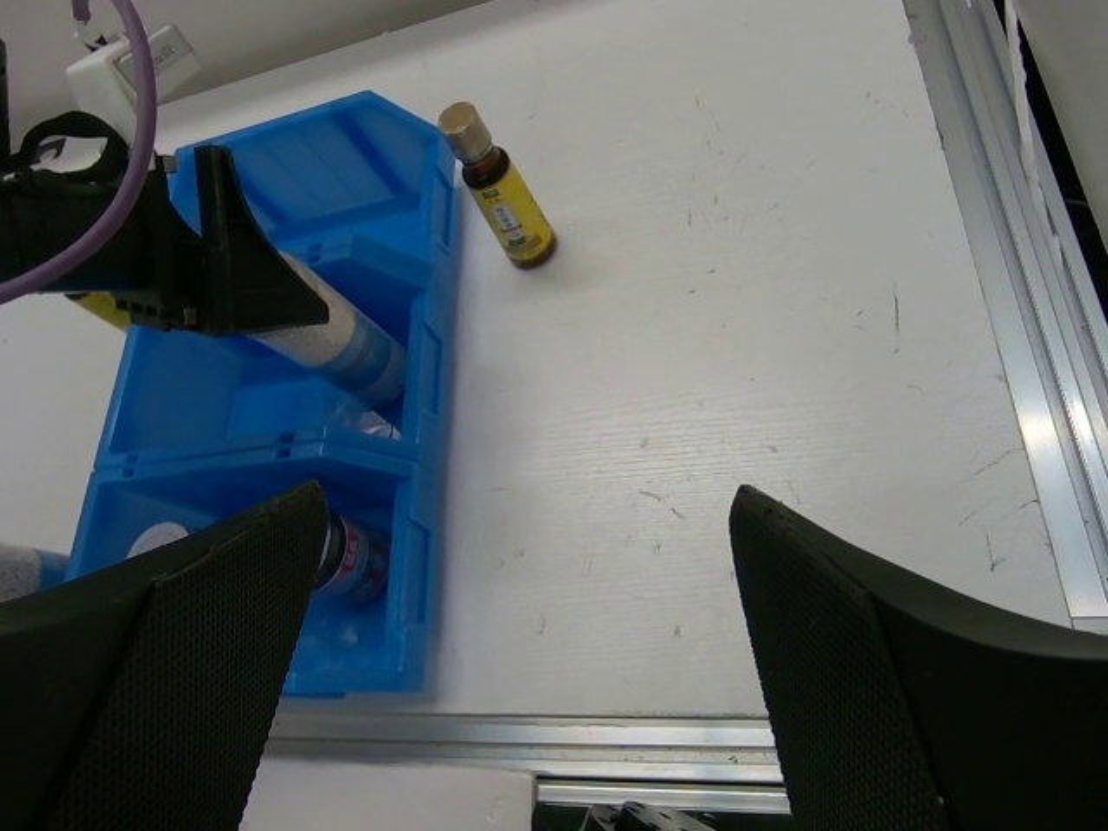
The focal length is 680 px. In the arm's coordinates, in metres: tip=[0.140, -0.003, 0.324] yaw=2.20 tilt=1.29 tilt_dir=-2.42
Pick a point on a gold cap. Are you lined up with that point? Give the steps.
Gold cap: at (463, 128)
Spot straight below the gripper: (703, 631)
Gap right in the picture ≈ -0.113 m
Gap up in the picture ≈ 0.305 m
Picture right, in the arm's axes = (cos(yaw), sin(yaw)) = (cos(2.20), sin(2.20)) = (-0.589, 0.808)
Picture up, in the arm's axes = (-sin(yaw), cos(yaw)) = (-0.808, -0.589)
Move = gap right × picture right + gap up × picture up = -0.113 × (-0.589, 0.808) + 0.305 × (-0.808, -0.589) = (-0.180, -0.271) m
Goal = tip + move = (0.140, -0.003) + (-0.180, -0.271) = (-0.040, -0.274) m
Length of the move = √((-0.180)² + (-0.271)²) = 0.325 m
Lined up (within 0.02 m)? 0.325 ≥ 0.02, so no
